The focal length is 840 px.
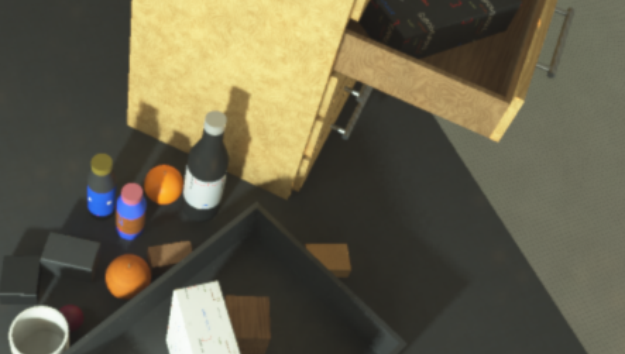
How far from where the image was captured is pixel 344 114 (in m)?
1.503

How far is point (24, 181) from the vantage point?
1.300 meters

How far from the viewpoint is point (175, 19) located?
3.777 ft

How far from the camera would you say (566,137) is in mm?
2467

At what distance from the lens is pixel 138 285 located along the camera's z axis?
1193mm

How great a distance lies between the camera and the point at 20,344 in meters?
1.156

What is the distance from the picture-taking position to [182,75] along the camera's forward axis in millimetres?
1240

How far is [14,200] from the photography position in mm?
1278

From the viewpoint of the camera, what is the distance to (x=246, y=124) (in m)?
1.271
